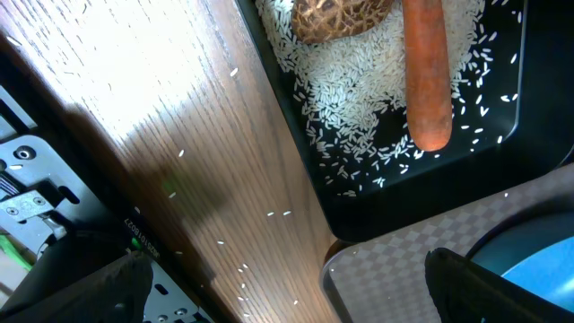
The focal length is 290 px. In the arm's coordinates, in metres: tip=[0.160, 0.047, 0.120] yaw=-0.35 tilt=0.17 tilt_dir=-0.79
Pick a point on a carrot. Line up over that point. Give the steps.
Carrot: pixel (429, 110)
Where the gripper would land: (259, 116)
Gap right in the image ≈ 0.109 m
Gap up in the image ≈ 0.011 m
Image right, in the arm's axes = (cos(yaw), sin(yaw)) = (cos(-0.35), sin(-0.35)) = (0.939, -0.343)
Image up, in the arm's axes = (-sin(yaw), cos(yaw)) = (0.343, 0.939)
Move = gap right × image right + gap up × image up = 0.109 × (0.939, -0.343) + 0.011 × (0.343, 0.939) = (0.106, -0.027) m
Target = tip + move = (0.160, 0.047) + (0.106, -0.027) = (0.266, 0.020) m
Distance to move = √(0.106² + (-0.027)²) = 0.109 m
Lined up to begin with (within 0.02 m)? 0.109 ≥ 0.02, so no
